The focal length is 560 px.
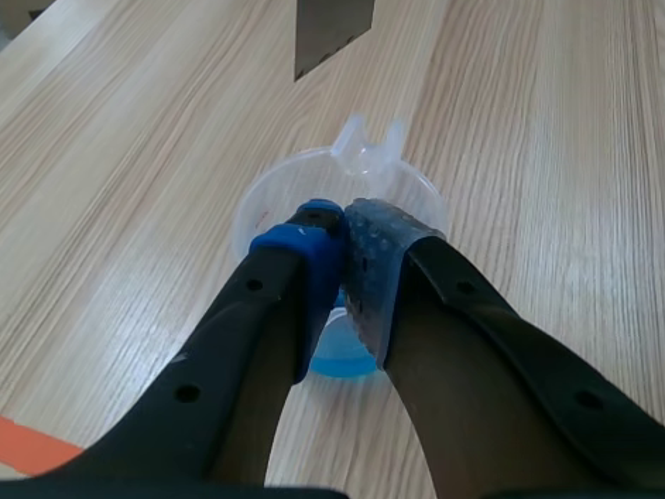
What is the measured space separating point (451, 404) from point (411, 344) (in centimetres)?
1.3

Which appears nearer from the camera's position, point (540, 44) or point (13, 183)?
point (13, 183)

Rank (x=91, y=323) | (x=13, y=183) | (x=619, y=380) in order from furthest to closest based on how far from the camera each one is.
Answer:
1. (x=13, y=183)
2. (x=91, y=323)
3. (x=619, y=380)

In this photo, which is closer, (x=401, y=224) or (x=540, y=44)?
(x=401, y=224)

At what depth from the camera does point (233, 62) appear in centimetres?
47.3

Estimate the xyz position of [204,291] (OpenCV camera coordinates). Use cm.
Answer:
(-7.7, 2.5, 32.8)

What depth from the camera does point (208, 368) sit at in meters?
0.065

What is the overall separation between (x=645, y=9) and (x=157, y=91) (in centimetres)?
42.3

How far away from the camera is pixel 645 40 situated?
460 millimetres

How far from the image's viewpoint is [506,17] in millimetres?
492

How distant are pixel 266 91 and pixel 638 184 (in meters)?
0.276

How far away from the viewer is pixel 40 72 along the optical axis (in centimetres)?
48.2

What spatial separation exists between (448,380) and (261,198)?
0.190m

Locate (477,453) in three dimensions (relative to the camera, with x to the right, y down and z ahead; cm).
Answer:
(1.9, 2.7, 7.5)

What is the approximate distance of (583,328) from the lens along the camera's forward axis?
1.002 feet

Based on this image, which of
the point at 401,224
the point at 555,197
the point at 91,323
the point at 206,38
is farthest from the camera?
the point at 206,38

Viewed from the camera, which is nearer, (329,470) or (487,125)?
(329,470)

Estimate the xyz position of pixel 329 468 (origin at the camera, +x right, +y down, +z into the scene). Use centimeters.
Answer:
(-0.2, 10.3, 26.5)

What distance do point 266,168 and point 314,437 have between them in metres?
0.193

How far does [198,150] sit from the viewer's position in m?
0.406

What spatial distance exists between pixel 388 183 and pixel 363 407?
0.370 feet

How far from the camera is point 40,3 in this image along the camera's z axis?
1.894 m

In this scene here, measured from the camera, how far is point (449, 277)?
0.086 meters
